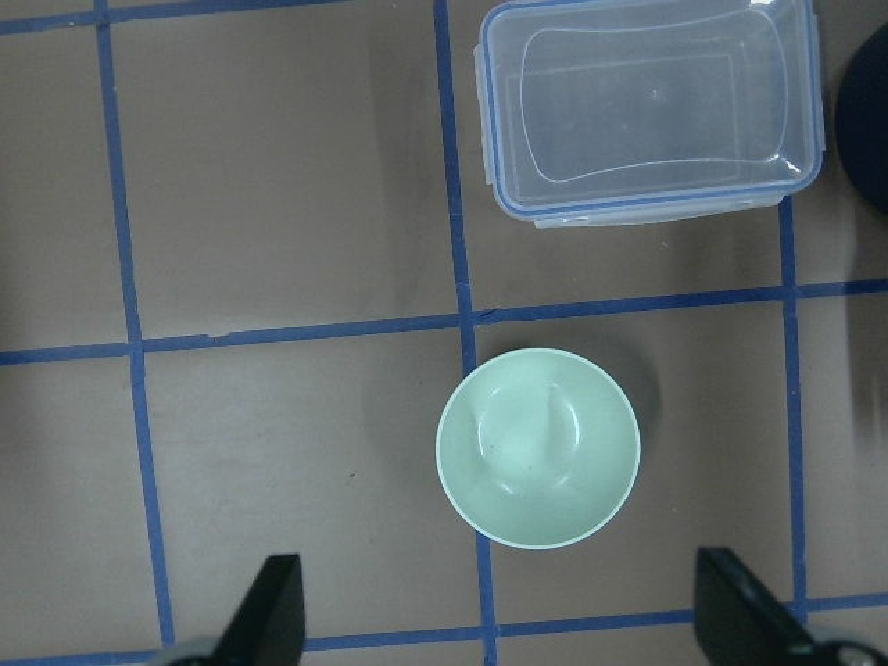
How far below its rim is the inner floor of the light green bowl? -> 4.9cm
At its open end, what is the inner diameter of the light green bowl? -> 12.6cm
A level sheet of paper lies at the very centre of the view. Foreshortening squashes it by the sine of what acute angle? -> 85°
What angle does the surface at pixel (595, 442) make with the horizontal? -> 57°
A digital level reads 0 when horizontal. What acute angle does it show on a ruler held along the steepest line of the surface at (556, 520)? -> 66°
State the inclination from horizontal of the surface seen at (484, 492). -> 61°
